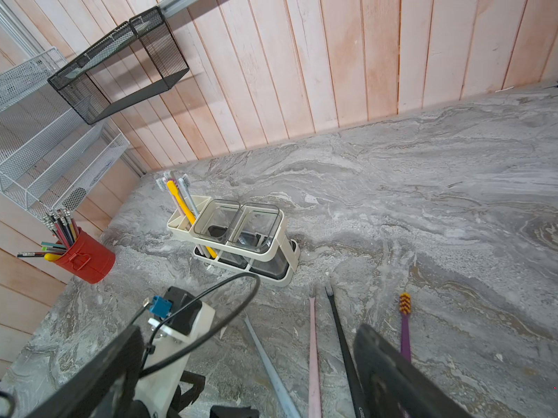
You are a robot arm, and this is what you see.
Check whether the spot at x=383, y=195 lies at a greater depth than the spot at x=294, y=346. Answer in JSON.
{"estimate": true}
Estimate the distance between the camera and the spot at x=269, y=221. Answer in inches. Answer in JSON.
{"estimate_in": 14.9}
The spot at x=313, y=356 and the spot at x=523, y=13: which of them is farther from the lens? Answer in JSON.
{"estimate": "spot at x=523, y=13"}
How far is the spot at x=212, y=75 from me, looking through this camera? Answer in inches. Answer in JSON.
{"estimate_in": 24.3}
